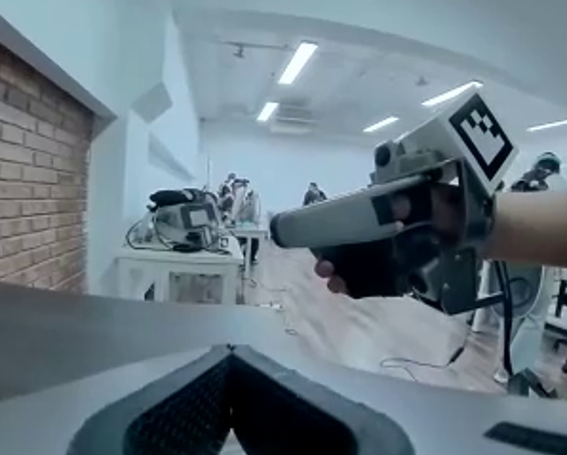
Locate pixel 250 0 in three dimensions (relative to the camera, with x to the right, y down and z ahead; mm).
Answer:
(-149, -1318, 1390)

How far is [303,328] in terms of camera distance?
245.0 centimetres

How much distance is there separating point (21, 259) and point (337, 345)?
2110 millimetres

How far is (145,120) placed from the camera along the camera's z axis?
4.922 ft

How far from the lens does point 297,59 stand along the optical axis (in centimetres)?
331.0

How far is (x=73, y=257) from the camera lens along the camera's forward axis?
108.7 cm

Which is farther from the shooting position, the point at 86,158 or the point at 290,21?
the point at 290,21

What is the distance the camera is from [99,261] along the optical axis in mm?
1251

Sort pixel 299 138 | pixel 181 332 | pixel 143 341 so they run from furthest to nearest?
pixel 299 138 > pixel 181 332 > pixel 143 341

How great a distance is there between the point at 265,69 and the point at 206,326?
3883 millimetres

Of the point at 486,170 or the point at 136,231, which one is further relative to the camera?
the point at 136,231

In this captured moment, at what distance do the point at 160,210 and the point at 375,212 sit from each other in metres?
1.46

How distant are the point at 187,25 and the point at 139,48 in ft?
1.66

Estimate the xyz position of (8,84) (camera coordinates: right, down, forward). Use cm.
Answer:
(-79.0, -41.9, 54.7)

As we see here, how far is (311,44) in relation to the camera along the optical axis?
2.95 m

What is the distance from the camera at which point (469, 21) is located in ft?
5.71

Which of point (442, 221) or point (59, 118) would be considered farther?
point (59, 118)

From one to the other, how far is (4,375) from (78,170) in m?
1.08

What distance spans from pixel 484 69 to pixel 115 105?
2.62 metres

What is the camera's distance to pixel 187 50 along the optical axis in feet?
10.14

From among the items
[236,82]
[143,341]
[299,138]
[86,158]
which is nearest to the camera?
[143,341]

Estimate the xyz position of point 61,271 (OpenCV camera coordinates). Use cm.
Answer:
(-92.4, 20.2, 99.1)

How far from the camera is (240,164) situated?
431.2 centimetres
